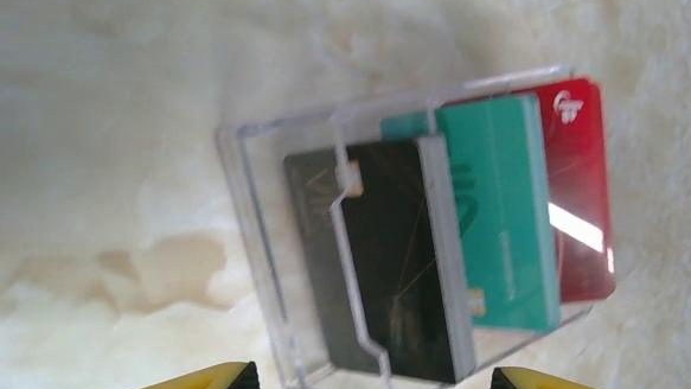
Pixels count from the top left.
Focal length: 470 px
is the red card at (581, 202) right of the gripper?
Yes
Determine which of the teal-green card at (510, 225) and the dark card at (391, 261) is farther from the gripper's fingertips and name it.
teal-green card
To put the red card at (581, 202) at the dark card at (391, 261), which way in the frame must it move? Answer with up or down.
down
